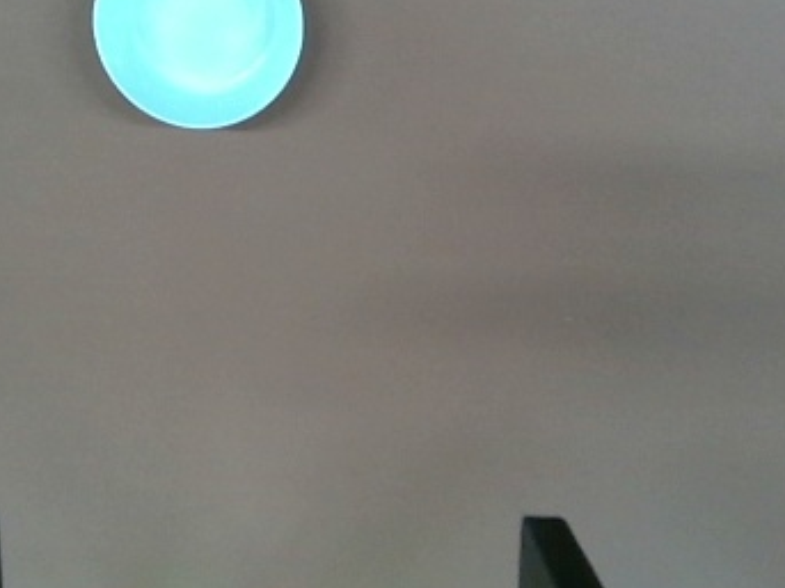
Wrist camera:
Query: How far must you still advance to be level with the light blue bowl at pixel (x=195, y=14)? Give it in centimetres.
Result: 40.4
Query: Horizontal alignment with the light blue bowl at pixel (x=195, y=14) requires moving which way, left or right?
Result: left
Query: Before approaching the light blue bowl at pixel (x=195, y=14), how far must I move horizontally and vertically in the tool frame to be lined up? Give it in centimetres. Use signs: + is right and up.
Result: -6.6, 13.7
